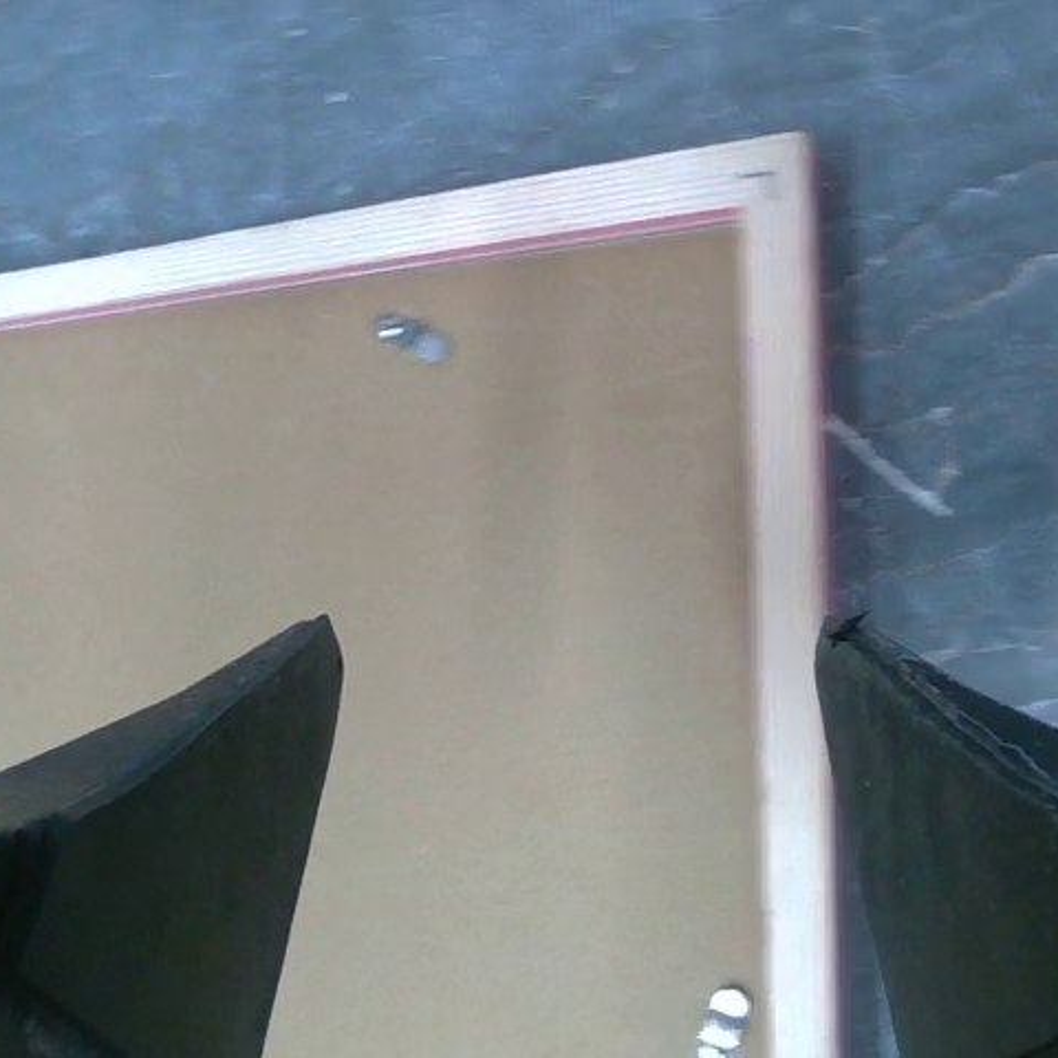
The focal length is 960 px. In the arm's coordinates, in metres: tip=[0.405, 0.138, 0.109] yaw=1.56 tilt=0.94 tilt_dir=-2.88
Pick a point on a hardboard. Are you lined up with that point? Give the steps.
Hardboard: at (190, 474)
Spot straight below the gripper: (719, 597)
Error right in the picture ≈ -0.172 m
Error up in the picture ≈ 0.036 m
Picture right, in the arm's axes = (cos(yaw), sin(yaw)) = (cos(1.56), sin(1.56)) = (0.011, 1.000)
Picture up, in the arm's axes = (-sin(yaw), cos(yaw)) = (-1.000, 0.011)
Move = error right × picture right + error up × picture up = -0.172 × (0.011, 1.000) + 0.036 × (-1.000, 0.011) = (-0.038, -0.172) m
Target = tip + move = (0.405, 0.138) + (-0.038, -0.172) = (0.367, -0.034) m
Length of the move = √((-0.038)² + (-0.172)²) = 0.176 m
Lined up (within 0.02 m)? 0.176 ≥ 0.02, so no
